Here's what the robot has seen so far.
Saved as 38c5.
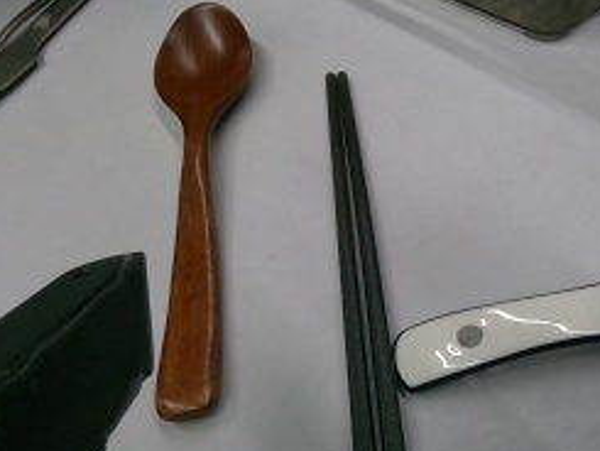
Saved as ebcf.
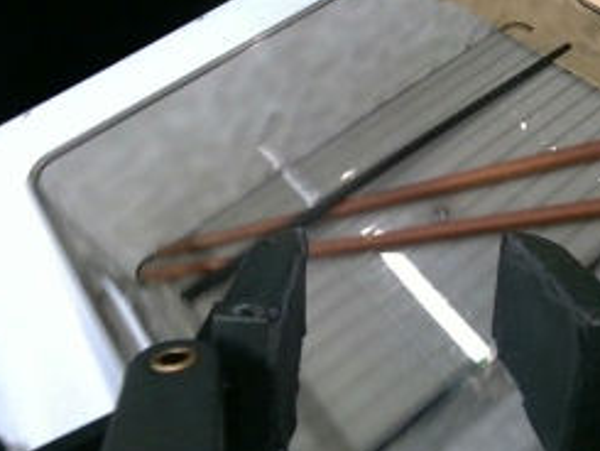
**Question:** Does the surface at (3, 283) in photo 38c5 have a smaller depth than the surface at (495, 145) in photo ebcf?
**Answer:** Yes.

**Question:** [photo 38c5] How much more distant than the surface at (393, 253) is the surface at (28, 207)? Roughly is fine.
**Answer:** 0.05 meters.

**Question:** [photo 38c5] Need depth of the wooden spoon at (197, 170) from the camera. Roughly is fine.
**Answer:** 0.18 meters.

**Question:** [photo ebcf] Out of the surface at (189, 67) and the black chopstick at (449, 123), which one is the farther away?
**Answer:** The surface at (189, 67).

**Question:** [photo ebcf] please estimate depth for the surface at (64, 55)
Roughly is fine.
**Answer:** 0.44 meters.

